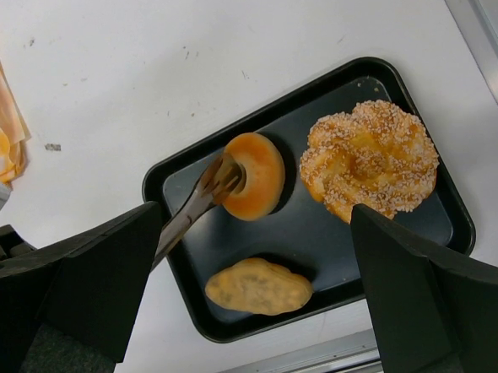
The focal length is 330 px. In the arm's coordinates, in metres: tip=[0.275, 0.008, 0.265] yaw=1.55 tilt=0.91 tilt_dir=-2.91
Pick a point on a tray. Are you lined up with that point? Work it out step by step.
Tray: pixel (336, 238)
Where the gripper would land if lowered straight down: (316, 189)
Error right in the image ≈ 0.010 m
Error up in the image ≈ -0.061 m
Image right, in the arm's axes = (cos(yaw), sin(yaw)) = (cos(1.55), sin(1.55)) = (0.021, 1.000)
Image up, in the arm's axes = (-sin(yaw), cos(yaw)) = (-1.000, 0.021)
Move = error right × image right + error up × image up = 0.010 × (0.021, 1.000) + (-0.061) × (-1.000, 0.021) = (0.061, 0.009) m
New position = tip + move = (0.275, 0.008) + (0.061, 0.009) = (0.336, 0.017) m
Distance to move = √(0.061² + 0.009²) = 0.062 m
Lined up (within 0.02 m)? 0.062 ≥ 0.02, so no
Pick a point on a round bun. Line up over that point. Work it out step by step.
Round bun: pixel (254, 175)
Where the gripper would land if lowered straight down: (316, 189)
Error right in the image ≈ -0.075 m
Error up in the image ≈ 0.011 m
Image right, in the arm's axes = (cos(yaw), sin(yaw)) = (cos(1.55), sin(1.55)) = (0.021, 1.000)
Image up, in the arm's axes = (-sin(yaw), cos(yaw)) = (-1.000, 0.021)
Move = error right × image right + error up × image up = -0.075 × (0.021, 1.000) + 0.011 × (-1.000, 0.021) = (-0.013, -0.075) m
New position = tip + move = (0.275, 0.008) + (-0.013, -0.075) = (0.262, -0.067) m
Distance to move = √((-0.013)² + (-0.075)²) = 0.076 m
Lined up to begin with (within 0.02 m)? 0.076 ≥ 0.02, so no
